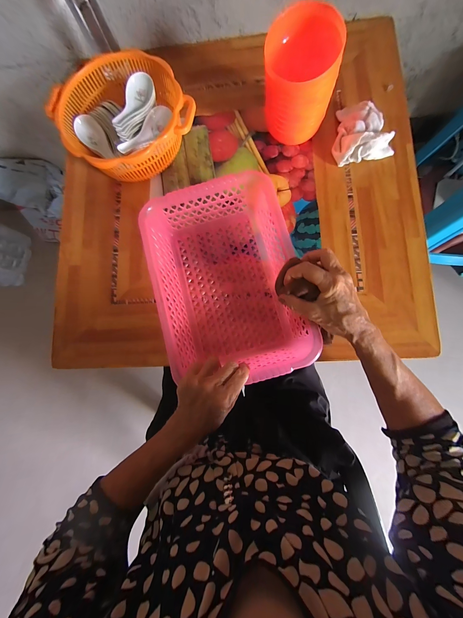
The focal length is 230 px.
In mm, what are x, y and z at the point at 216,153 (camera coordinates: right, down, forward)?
(-29, -307, 462)

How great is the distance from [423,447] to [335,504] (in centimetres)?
11.9

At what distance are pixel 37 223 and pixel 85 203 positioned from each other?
66.8 cm

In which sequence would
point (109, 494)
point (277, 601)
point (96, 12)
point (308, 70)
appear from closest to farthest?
point (277, 601)
point (109, 494)
point (308, 70)
point (96, 12)

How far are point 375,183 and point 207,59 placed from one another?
43.7cm

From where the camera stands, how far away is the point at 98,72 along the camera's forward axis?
0.440 metres

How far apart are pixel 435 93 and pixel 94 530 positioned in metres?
1.112

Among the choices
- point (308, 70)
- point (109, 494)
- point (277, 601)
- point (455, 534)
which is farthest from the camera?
point (308, 70)

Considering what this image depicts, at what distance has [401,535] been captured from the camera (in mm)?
218

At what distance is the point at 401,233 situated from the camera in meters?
0.408

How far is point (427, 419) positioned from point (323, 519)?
160mm

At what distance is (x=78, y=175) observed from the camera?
48.3 centimetres

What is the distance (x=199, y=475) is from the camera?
0.297 metres

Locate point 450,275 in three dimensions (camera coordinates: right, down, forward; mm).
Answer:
(856, -132, 917)

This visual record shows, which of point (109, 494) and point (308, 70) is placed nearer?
point (109, 494)

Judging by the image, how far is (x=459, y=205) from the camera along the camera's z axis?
605 millimetres

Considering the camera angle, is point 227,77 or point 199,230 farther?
point 227,77

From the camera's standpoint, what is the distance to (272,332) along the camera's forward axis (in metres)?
0.402

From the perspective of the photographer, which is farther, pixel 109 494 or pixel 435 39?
pixel 435 39

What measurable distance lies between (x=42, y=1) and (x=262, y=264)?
0.650 meters

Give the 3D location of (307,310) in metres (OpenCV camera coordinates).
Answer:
(0.099, 0.001, 0.305)

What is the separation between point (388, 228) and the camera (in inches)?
16.18

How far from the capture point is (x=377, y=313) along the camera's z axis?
396mm
